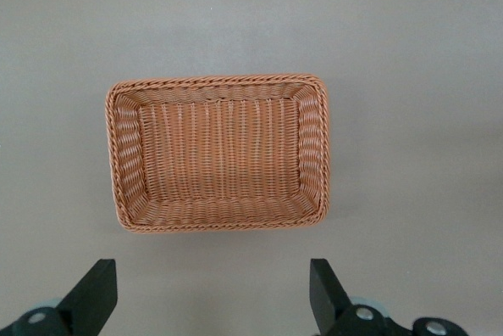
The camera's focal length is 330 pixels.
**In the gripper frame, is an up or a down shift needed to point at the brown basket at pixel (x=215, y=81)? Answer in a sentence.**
In the end effector's frame, pointing straight at the brown basket at pixel (x=215, y=81) requires the gripper to move up.

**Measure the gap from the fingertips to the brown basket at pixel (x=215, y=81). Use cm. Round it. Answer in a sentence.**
The Euclidean distance from the gripper fingertips to the brown basket at pixel (x=215, y=81) is 37 cm.

